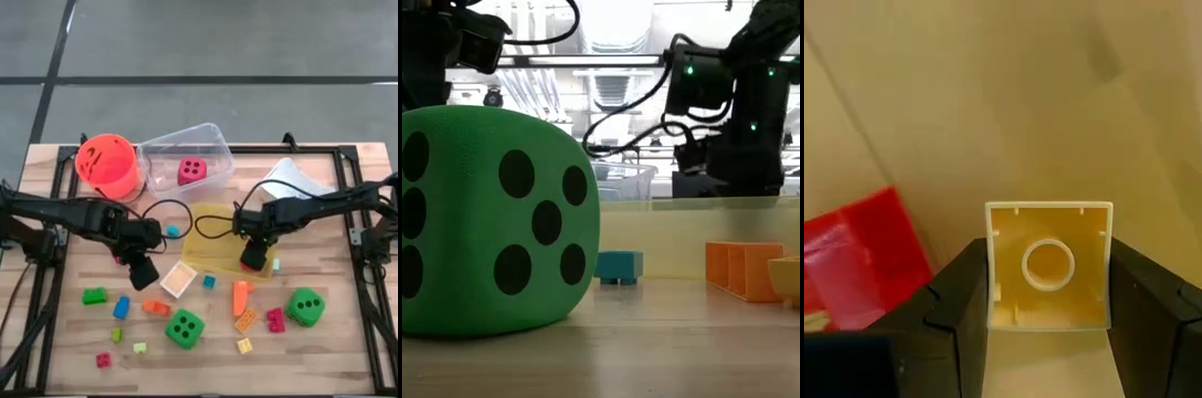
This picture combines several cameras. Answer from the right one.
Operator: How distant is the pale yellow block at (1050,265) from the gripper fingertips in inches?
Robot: 0.4 inches
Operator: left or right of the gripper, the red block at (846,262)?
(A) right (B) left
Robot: B
